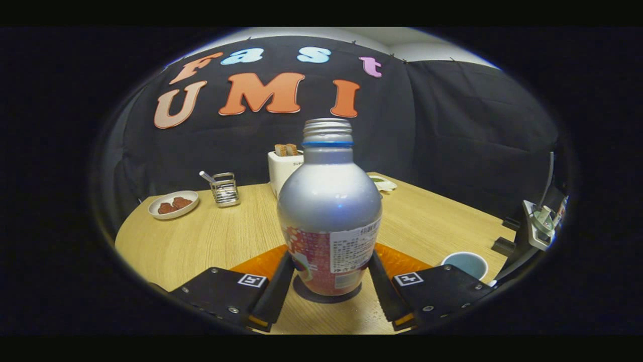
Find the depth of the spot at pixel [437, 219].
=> 29.2 cm
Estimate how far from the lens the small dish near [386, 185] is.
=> 48.6 cm
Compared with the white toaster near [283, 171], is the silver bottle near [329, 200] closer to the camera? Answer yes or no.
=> yes
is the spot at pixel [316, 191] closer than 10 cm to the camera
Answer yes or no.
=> yes
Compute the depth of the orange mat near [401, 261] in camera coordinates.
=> 8.9 cm
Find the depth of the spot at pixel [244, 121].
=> 40.1 cm
